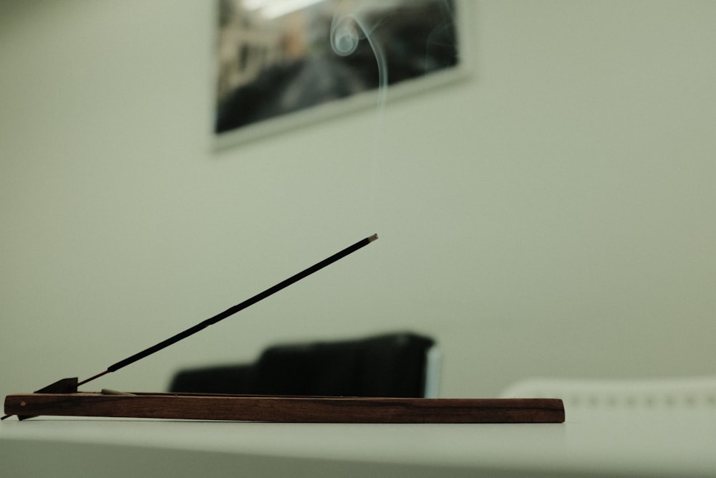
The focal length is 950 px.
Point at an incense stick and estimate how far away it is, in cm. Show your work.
Position in the image: (234, 309)
Endpoints: (77, 385), (376, 236)
Size in pixels = √((376 - 77)² + (385 - 236)²) = 334 px
Real size ≈ 16.9 cm
Depth = focal length · real size / size in pixels = 950 · 16.9 / 334 = 48.1 cm
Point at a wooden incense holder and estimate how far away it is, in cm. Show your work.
Position in the image: (293, 409)
Endpoints: (5, 405), (563, 413)
Size in pixels = √((563 - 5)² + (413 - 405)²) = 558 px
Real size ≈ 24.2 cm
Depth = focal length · real size / size in pixels = 950 · 24.2 / 558 = 41.2 cm
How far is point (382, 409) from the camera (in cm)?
40.1
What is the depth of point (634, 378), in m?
0.71
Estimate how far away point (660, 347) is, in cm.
70.6
